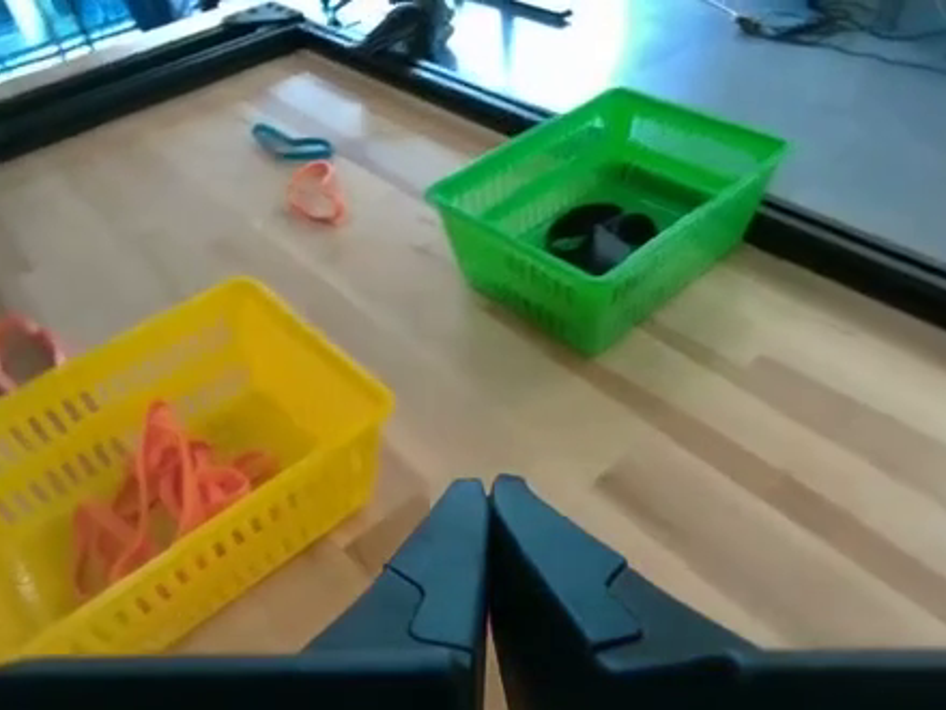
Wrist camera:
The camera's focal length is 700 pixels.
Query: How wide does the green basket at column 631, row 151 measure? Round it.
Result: Around 16 cm across.
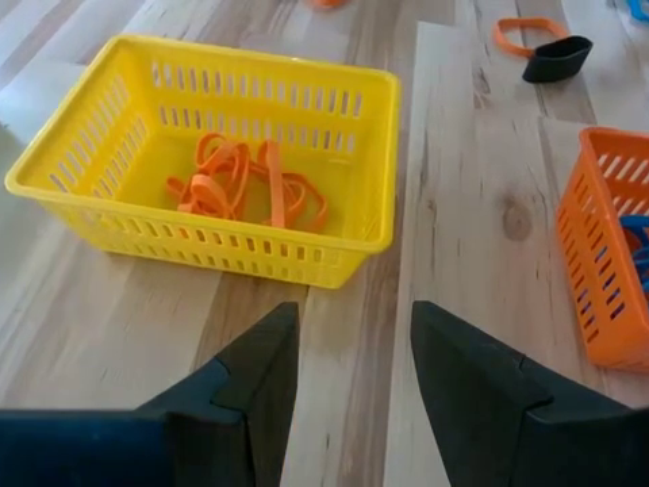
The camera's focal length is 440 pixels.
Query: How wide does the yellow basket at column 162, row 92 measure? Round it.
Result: Around 15 cm across.
